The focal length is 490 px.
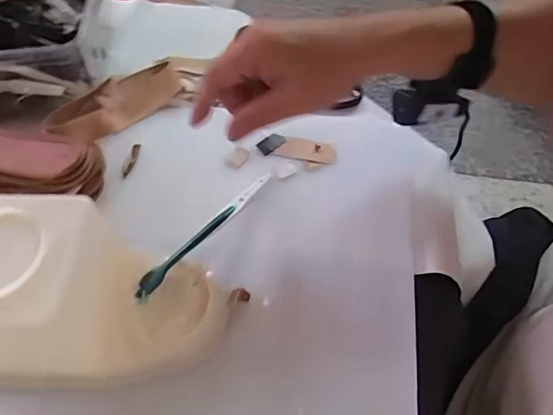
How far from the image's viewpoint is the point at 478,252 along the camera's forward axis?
1.605ft

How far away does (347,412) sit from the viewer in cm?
43.0

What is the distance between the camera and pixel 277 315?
17.06 inches

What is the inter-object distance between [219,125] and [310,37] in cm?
21.5

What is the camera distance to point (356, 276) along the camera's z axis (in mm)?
436

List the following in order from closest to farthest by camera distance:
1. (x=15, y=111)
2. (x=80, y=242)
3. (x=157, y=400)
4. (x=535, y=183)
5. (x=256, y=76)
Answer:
(x=80, y=242) → (x=256, y=76) → (x=157, y=400) → (x=15, y=111) → (x=535, y=183)

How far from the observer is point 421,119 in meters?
0.449

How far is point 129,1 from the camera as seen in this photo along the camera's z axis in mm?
682

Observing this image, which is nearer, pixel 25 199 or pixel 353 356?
pixel 25 199

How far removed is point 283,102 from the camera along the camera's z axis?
1.200ft

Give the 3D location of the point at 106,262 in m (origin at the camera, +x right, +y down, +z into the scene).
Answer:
(-0.121, 0.039, 0.344)

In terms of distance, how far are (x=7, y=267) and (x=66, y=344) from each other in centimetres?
6.8

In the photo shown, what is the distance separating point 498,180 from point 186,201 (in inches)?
40.79

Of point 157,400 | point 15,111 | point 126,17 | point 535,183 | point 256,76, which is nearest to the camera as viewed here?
point 256,76

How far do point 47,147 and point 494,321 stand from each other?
18.08 inches

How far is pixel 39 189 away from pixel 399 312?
341 mm

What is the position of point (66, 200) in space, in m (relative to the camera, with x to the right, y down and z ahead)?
(-0.147, -0.005, 0.337)

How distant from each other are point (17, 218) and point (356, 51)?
0.883 feet

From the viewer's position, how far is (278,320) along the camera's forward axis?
17.09 inches

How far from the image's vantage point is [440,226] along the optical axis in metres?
0.482

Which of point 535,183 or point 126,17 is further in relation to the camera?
point 535,183

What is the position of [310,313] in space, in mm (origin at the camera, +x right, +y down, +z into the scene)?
(31, 95, 438)

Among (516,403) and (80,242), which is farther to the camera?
(516,403)
